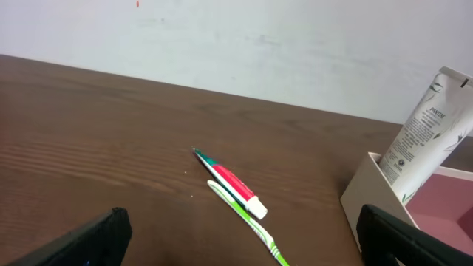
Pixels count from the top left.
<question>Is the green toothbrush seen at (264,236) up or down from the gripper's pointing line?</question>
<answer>down</answer>
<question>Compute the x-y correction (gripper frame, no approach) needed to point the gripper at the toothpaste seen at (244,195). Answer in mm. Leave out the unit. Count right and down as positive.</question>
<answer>(8, 136)</answer>
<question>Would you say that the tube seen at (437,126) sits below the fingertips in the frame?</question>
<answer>No.</answer>
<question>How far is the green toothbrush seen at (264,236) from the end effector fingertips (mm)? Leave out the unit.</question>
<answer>202</answer>
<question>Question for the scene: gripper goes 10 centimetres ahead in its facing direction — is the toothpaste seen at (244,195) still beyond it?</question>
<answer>Yes.</answer>
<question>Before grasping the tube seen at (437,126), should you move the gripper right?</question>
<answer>Yes.</answer>
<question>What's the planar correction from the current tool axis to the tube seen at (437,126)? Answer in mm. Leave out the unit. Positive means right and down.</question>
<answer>(208, 30)</answer>
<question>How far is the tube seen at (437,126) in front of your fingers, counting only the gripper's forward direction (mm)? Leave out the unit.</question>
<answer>155</answer>
